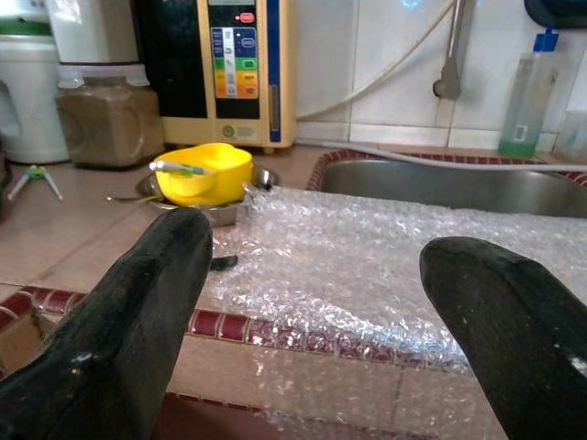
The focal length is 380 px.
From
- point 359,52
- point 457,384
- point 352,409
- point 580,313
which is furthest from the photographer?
point 359,52

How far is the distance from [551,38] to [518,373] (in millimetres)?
702

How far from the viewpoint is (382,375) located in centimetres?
23.6

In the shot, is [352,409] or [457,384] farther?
[352,409]

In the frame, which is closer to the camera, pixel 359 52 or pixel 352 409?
pixel 352 409

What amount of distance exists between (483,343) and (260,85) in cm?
55.2

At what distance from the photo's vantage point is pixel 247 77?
56.7cm

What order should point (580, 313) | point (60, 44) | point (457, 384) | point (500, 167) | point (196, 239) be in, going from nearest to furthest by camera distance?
point (580, 313), point (196, 239), point (457, 384), point (60, 44), point (500, 167)

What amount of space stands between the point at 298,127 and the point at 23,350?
598 millimetres

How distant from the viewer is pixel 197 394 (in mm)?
285

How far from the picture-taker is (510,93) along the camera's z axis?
66.5 cm

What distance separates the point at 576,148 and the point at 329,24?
1.572ft

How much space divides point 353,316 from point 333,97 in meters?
0.568

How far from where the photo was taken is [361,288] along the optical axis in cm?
25.7

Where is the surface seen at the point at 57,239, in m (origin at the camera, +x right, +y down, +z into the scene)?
(-0.233, 0.022, 0.361)

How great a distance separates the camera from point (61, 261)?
1.064ft

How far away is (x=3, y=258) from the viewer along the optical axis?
12.92 inches

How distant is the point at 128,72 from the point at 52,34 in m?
0.110

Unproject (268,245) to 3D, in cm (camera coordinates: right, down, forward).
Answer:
(-2.2, 2.3, 30.4)

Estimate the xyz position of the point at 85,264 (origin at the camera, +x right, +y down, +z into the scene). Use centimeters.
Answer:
(-18.1, 4.1, 31.9)

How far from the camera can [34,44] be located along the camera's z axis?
0.519 metres

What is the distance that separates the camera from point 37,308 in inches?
10.93

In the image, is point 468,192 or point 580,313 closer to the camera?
point 580,313
